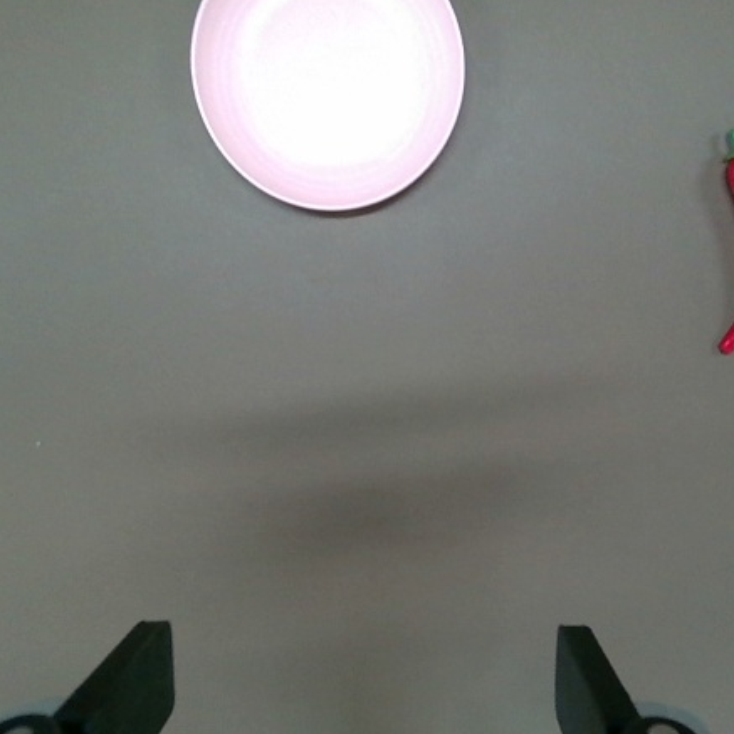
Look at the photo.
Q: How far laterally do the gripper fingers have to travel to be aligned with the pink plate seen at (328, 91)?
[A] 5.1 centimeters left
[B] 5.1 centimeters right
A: [A]
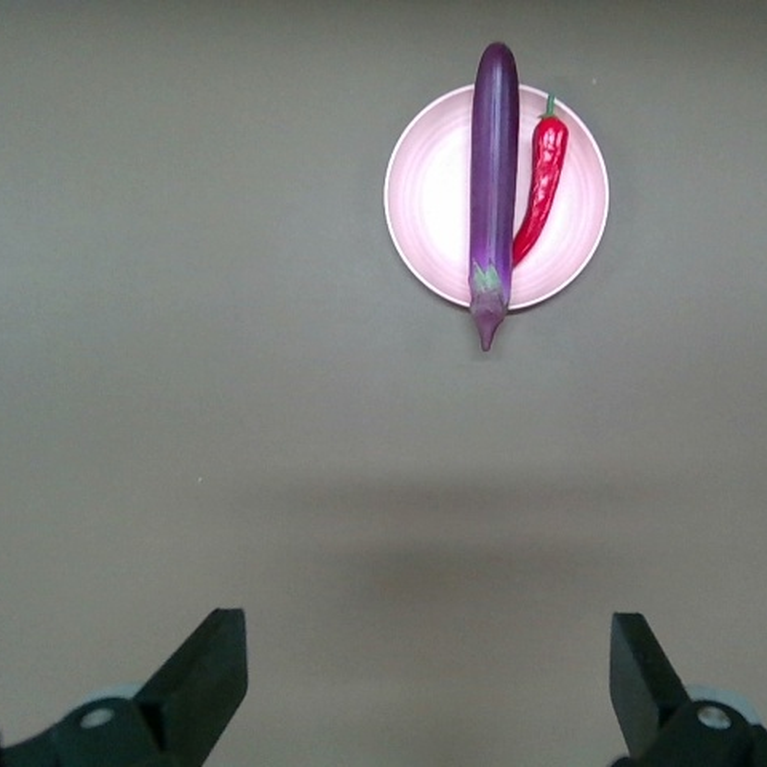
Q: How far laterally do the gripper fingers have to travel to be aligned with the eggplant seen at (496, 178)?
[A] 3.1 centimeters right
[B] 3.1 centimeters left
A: [A]
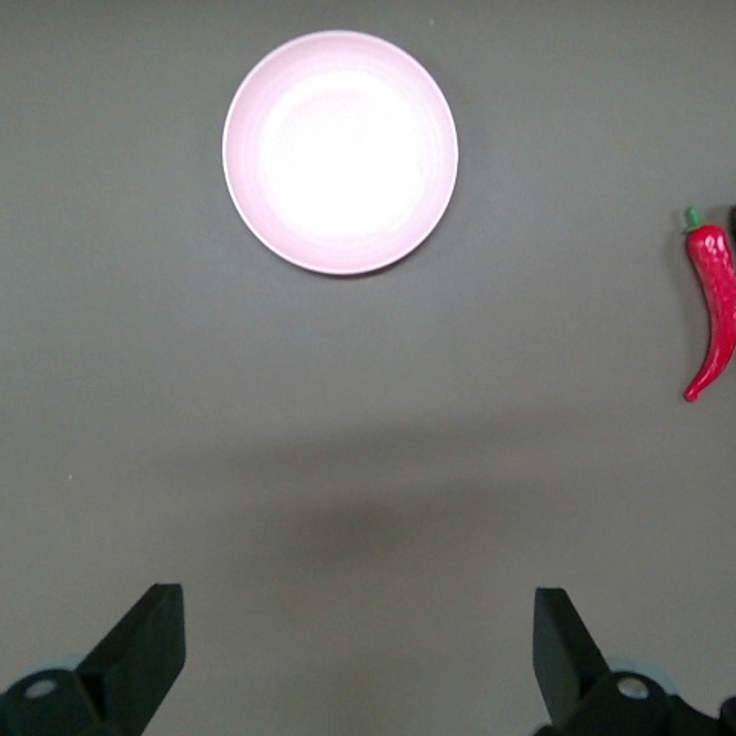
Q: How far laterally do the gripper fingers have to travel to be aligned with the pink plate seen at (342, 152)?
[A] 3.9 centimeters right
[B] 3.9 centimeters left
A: [B]
